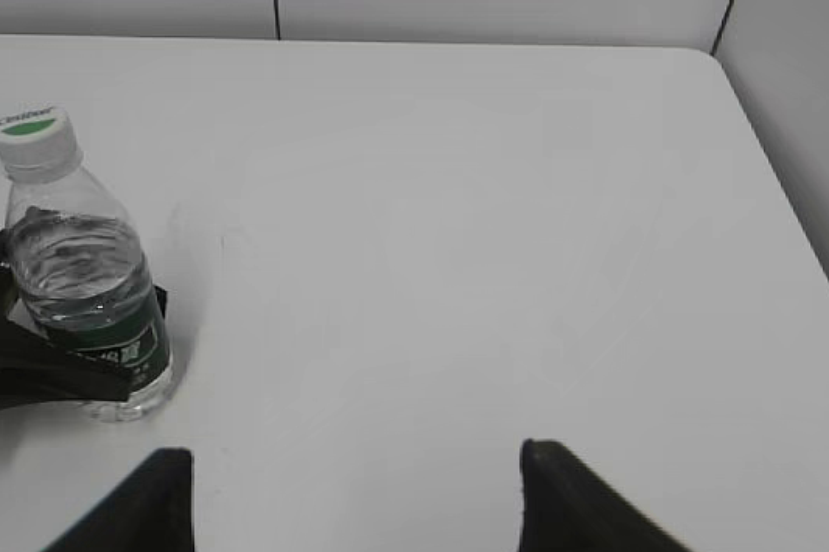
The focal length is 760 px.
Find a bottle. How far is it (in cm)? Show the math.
Location: (75, 252)
Edges: (18, 285), (139, 244)
Size in the image = sqrt((139 - 18)^2 + (285 - 244)^2) = 128 px
Physical size: about 5.6 cm
Depth = focal length * physical size / size in the image = 760 * 5.6 / 128 = 33.2 cm
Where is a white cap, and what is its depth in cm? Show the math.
Location: (33, 140)
Edges: (1, 157), (73, 133)
Size in the image = sqrt((73 - 1)^2 + (157 - 133)^2) = 76 px
Physical size: about 2.9 cm
Depth = focal length * physical size / size in the image = 760 * 2.9 / 76 = 29.0 cm
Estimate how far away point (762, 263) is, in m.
0.50
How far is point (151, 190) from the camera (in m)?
0.54
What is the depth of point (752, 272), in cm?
49.3
